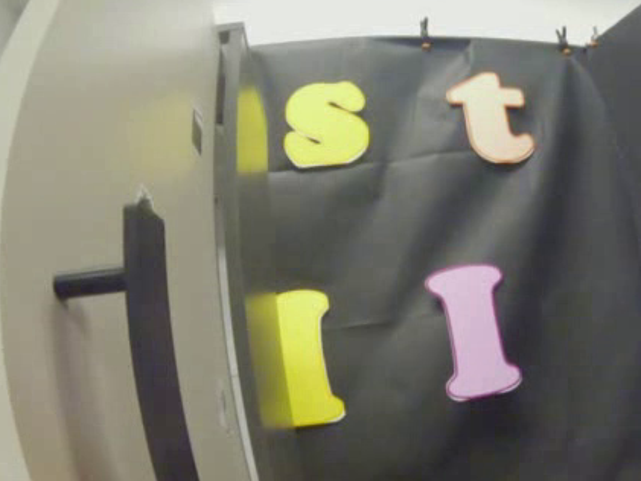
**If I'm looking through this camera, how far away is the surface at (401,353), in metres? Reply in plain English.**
In camera coordinates, the surface at (401,353) has a depth of 0.906 m.

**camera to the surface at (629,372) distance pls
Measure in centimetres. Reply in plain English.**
The estimated depth of the surface at (629,372) from the camera is 83.0 cm.

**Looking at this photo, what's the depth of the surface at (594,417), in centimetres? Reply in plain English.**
Along the camera's viewing axis, the surface at (594,417) is 82.0 cm out.

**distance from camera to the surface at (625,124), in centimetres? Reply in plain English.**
The surface at (625,124) sits 95.6 cm from the camera.

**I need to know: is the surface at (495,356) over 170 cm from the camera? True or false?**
False.

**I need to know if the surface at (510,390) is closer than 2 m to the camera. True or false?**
True.

